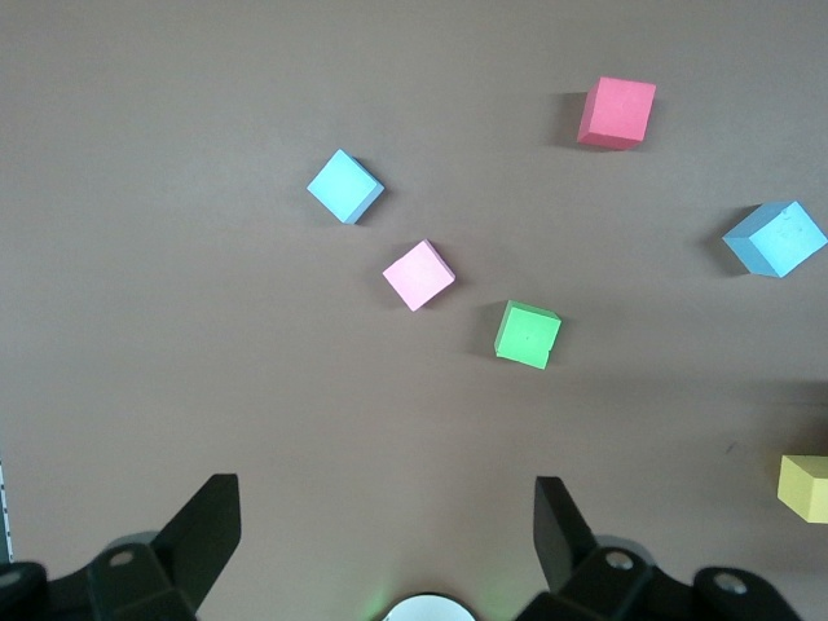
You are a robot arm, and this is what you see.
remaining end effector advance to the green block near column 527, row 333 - 43 cm
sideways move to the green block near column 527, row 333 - right: 14 cm
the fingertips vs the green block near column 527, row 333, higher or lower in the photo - lower
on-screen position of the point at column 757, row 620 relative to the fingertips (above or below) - below
